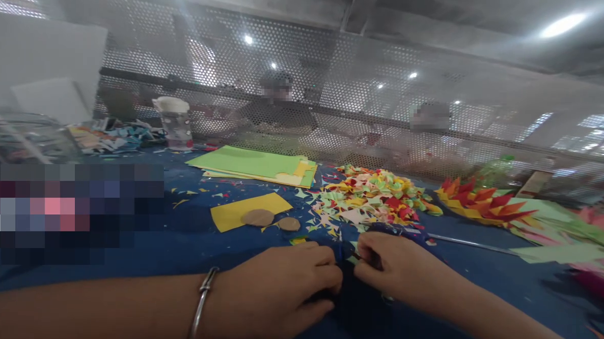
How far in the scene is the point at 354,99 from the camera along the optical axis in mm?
1325

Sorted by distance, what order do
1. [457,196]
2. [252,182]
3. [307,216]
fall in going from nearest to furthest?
[307,216] → [252,182] → [457,196]

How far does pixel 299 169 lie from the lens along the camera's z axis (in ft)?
1.756

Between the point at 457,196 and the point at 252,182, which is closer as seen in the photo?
the point at 252,182

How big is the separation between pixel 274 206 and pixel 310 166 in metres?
0.276

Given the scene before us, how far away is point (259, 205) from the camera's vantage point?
0.338 meters

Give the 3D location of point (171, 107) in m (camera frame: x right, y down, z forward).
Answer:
(-0.377, -0.238, 0.475)

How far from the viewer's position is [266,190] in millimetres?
400

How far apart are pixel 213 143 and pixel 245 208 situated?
477 mm

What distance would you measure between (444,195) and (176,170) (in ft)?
2.559

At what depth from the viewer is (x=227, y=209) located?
0.317 m

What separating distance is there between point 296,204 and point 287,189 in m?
0.068

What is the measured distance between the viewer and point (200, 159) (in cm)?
49.3

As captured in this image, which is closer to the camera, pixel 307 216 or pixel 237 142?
pixel 307 216

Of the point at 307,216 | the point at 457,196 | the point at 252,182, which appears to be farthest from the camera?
the point at 457,196

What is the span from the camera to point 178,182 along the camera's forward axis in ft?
1.229

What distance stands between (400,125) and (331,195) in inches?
55.74

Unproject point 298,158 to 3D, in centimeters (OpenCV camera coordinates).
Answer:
(-1.2, -5.7, 61.7)

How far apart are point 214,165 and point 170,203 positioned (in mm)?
183

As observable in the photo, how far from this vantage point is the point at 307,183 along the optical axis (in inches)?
18.03

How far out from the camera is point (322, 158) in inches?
26.83

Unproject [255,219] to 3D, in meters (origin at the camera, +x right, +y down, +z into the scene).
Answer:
(-0.085, 0.121, 0.298)
